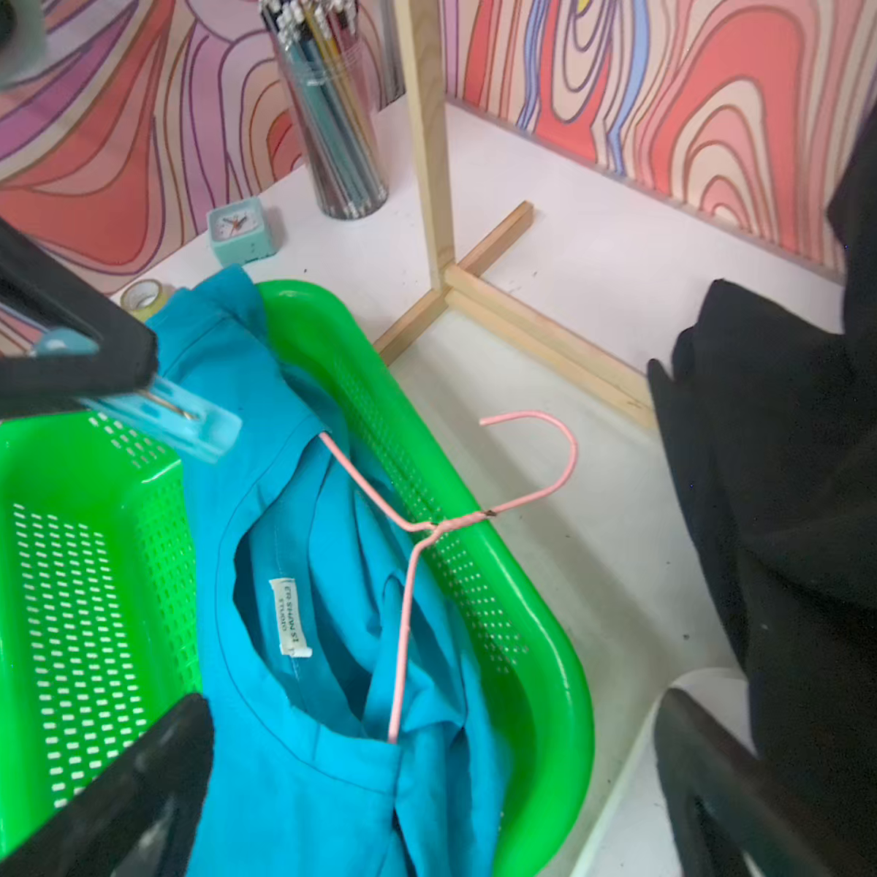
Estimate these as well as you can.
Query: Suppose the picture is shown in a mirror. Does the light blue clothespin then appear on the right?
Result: yes
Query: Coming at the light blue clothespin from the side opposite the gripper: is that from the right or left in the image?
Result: left
